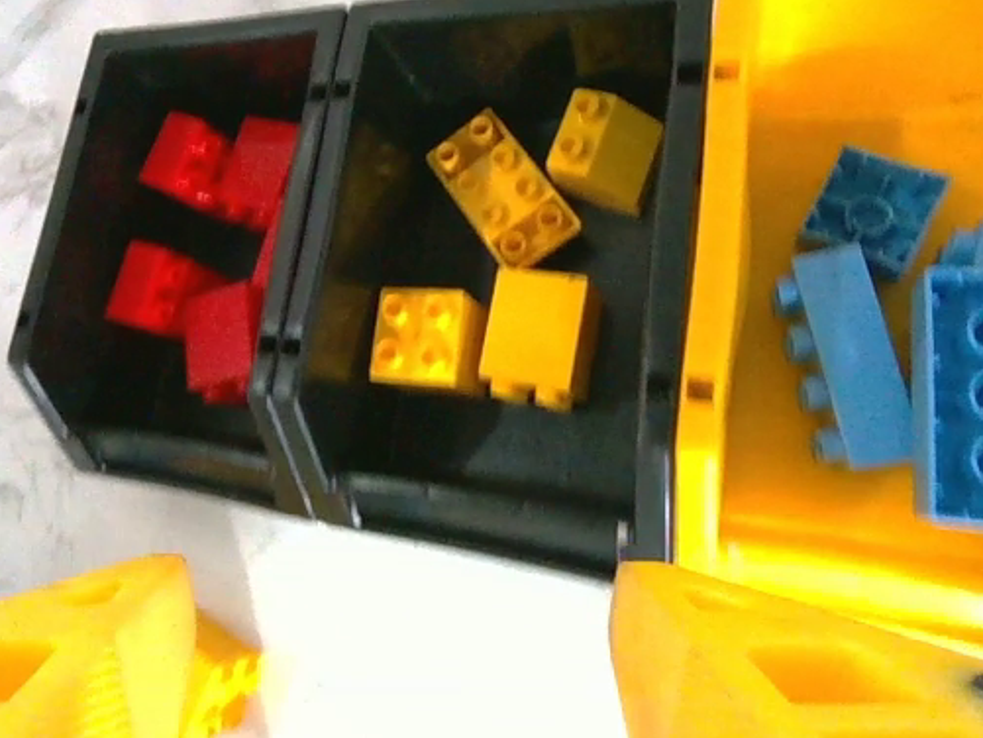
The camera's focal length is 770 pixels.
After spinning the image a full circle, would the yellow bin located at column 811, row 50 lie right or left of centre?
right
If air were blown at the yellow bin located at column 811, row 50 from the photo's middle outward, which way would the yellow bin located at column 811, row 50 be pushed, right or left?
right
If you stood opposite the camera facing the lens, which side is the black bin located at column 53, row 338 on, left or right?
right
